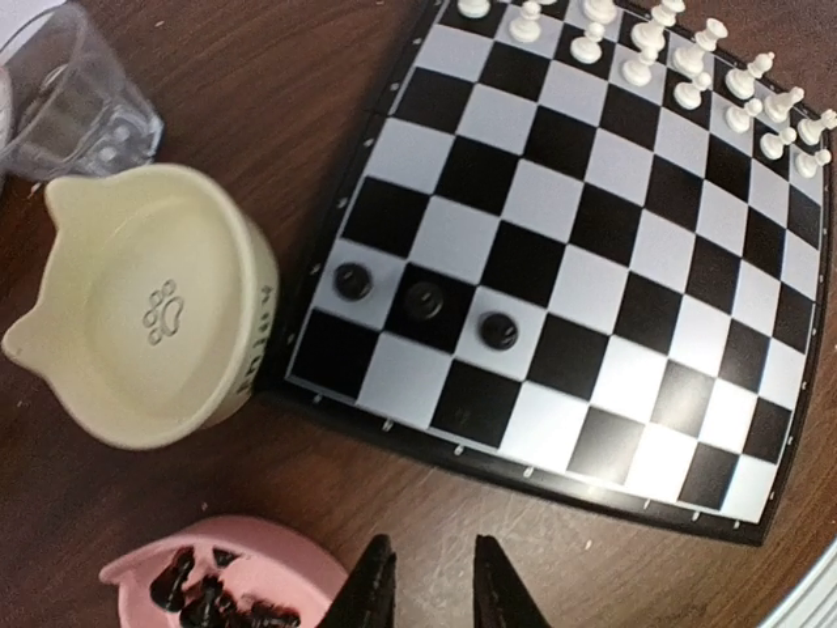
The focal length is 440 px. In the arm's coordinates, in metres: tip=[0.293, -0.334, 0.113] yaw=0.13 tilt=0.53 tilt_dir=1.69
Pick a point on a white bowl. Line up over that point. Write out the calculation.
White bowl: pixel (147, 330)
Where the gripper would land: (433, 473)
Error right in the picture ≈ -0.143 m
Error up in the picture ≈ 0.059 m
Picture right, in the arm's axes = (cos(yaw), sin(yaw)) = (cos(0.13), sin(0.13)) = (0.992, 0.130)
Picture up, in the arm's axes = (-sin(yaw), cos(yaw)) = (-0.130, 0.992)
Move = error right × picture right + error up × picture up = -0.143 × (0.992, 0.130) + 0.059 × (-0.130, 0.992) = (-0.150, 0.040) m
Goal = tip + move = (0.293, -0.334) + (-0.150, 0.040) = (0.143, -0.294) m
Length of the move = √((-0.150)² + 0.040²) = 0.155 m
Already lined up (within 0.02 m)? 0.155 ≥ 0.02, so no
